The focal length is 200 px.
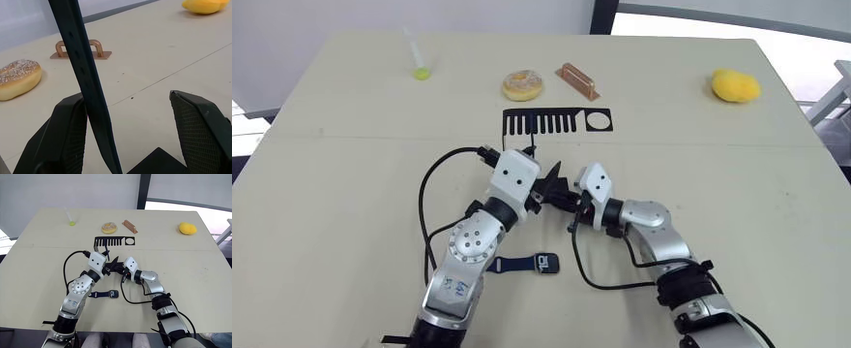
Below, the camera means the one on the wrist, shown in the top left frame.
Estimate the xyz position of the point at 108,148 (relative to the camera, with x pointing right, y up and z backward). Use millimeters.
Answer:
(-3, -27, -89)

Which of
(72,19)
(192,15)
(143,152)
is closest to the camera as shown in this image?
(72,19)

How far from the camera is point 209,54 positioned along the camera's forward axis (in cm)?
35.0

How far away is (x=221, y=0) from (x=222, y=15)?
37mm

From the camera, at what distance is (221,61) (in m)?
0.326

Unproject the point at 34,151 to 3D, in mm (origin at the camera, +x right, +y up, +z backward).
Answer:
(-24, -19, -60)

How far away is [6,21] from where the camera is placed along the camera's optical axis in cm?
67.8

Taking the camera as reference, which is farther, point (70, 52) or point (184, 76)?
point (184, 76)

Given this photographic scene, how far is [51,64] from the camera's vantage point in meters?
0.417

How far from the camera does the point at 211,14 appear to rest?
0.515 meters

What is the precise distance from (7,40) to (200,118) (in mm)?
775

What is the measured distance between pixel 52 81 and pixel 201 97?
12.28 inches

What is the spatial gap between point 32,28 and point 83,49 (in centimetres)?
75.2

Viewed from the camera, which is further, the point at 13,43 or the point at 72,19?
the point at 13,43

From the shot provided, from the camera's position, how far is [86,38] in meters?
0.066

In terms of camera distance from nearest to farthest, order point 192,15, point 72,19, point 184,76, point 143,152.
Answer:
1. point 72,19
2. point 143,152
3. point 184,76
4. point 192,15

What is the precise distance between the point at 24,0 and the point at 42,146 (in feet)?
2.472

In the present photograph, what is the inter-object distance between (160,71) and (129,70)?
5.2 centimetres

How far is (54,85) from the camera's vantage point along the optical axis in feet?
1.131

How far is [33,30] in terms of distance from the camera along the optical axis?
0.731 m

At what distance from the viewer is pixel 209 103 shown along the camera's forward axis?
0.076 m

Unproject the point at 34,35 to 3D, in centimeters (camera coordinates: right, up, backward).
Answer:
(-30.6, 19.1, -73.8)
